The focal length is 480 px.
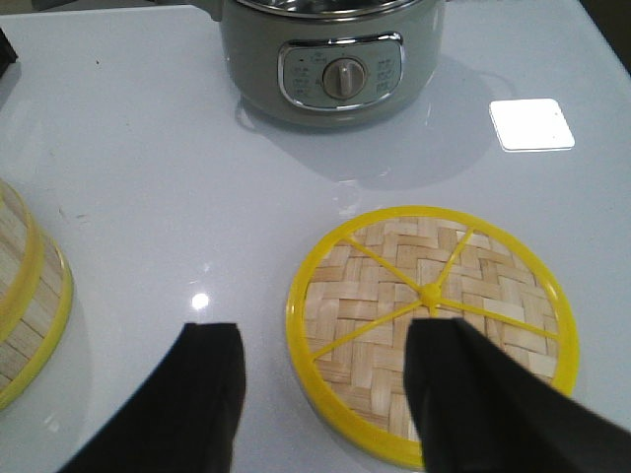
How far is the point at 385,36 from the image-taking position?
443 mm

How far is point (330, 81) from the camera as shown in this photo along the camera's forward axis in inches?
17.98

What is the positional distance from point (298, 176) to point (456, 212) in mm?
162

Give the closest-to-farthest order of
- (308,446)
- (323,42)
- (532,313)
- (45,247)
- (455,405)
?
(455,405), (308,446), (532,313), (45,247), (323,42)

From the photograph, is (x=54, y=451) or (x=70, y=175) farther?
(x=70, y=175)

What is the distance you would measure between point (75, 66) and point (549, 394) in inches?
27.37

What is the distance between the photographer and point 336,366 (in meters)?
0.351

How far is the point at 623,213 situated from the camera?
1.501ft

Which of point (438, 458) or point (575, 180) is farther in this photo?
point (575, 180)

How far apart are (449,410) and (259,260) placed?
36.5cm

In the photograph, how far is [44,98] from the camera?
1.955 feet

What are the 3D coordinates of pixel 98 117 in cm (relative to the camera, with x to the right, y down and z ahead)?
(-25.0, -12.5, 57.0)

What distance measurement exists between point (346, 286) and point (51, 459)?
9.60 inches

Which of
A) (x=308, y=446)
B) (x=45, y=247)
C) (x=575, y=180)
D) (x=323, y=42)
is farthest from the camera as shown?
(x=575, y=180)

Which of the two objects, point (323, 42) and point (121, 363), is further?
point (323, 42)

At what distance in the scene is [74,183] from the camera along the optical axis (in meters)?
0.507

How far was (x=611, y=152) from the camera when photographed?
506 millimetres

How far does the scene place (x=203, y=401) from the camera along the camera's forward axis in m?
0.077

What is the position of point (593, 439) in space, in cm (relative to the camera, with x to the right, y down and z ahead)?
(3.7, 2.8, 6.5)

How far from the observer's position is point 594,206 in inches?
18.26

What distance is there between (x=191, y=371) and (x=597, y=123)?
1.885 ft

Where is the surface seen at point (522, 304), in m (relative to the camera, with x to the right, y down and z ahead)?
(0.159, 0.060, 0.370)

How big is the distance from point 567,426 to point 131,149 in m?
0.535
